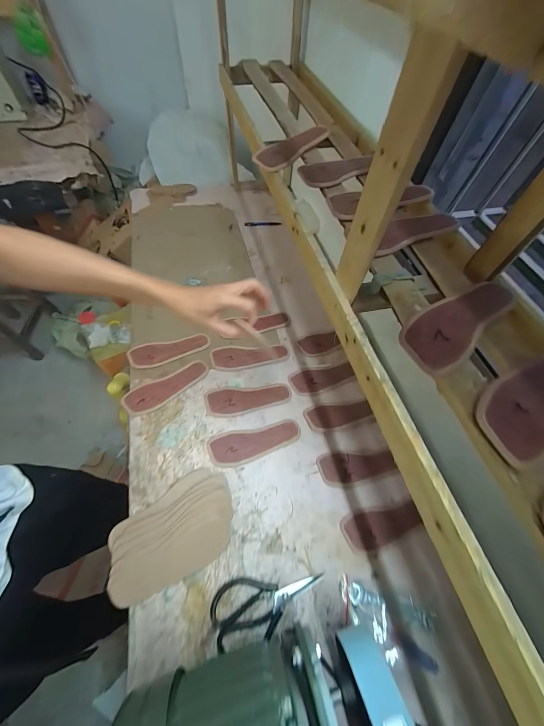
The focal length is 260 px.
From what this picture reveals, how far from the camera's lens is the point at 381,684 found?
1.013ft

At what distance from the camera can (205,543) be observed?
449 millimetres

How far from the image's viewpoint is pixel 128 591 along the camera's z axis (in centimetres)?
42.7

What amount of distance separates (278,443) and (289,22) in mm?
1027

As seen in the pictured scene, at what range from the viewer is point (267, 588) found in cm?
44.4

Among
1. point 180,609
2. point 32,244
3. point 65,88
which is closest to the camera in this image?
point 32,244

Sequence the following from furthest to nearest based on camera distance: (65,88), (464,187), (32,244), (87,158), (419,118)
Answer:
(65,88) → (87,158) → (464,187) → (32,244) → (419,118)

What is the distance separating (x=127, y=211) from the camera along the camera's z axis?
3.861ft

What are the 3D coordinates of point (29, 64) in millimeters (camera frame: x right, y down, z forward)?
(-1034, -1275, 1126)

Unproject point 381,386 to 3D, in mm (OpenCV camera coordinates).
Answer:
(115, 25, 276)

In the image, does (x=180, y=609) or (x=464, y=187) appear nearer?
(x=180, y=609)

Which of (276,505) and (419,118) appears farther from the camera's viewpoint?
(276,505)

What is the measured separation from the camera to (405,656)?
1.333ft

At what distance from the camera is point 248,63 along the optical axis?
77.4 cm

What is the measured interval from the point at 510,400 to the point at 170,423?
563 mm

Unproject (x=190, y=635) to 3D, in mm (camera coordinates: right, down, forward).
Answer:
(-128, 428, 414)

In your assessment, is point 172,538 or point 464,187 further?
point 464,187

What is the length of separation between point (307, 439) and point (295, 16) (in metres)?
0.99

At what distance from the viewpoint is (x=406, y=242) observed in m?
0.38

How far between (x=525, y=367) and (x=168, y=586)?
597mm

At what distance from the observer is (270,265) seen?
2.763ft

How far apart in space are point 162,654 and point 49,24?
2197mm

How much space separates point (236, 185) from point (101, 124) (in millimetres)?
1056
